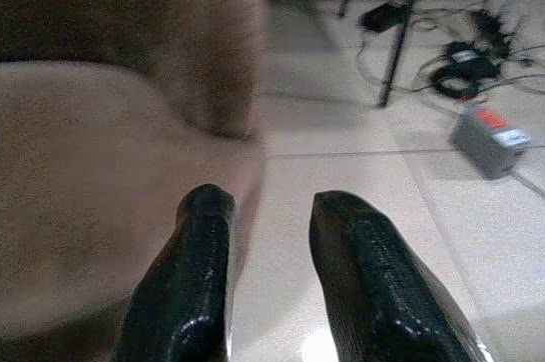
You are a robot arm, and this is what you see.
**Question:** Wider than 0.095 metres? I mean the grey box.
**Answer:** Yes

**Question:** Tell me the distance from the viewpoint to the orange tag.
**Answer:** Around 1.013 metres

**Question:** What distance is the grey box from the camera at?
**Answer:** Around 0.985 metres

